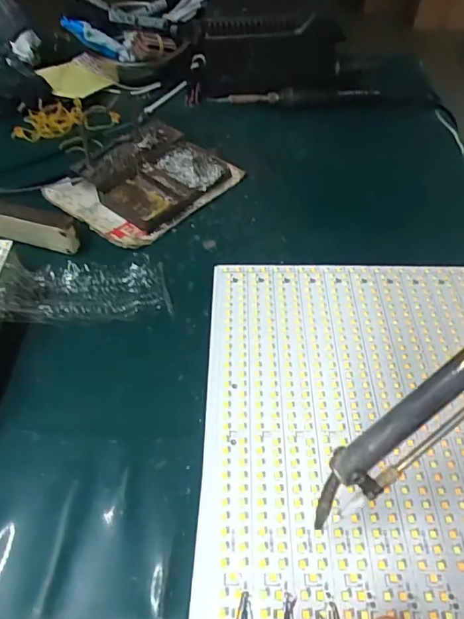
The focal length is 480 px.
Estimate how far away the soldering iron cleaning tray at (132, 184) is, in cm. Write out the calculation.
Edge pixels: (43, 194), (244, 173)
Real span ≈ 18.9 cm
Span in pixels = √((244 − 43)² + (194 − 173)²) = 202 px
Distance from the camera = focal length × real span ÷ span in pixels = 480 × 18.9 ÷ 202 = 44.9 cm
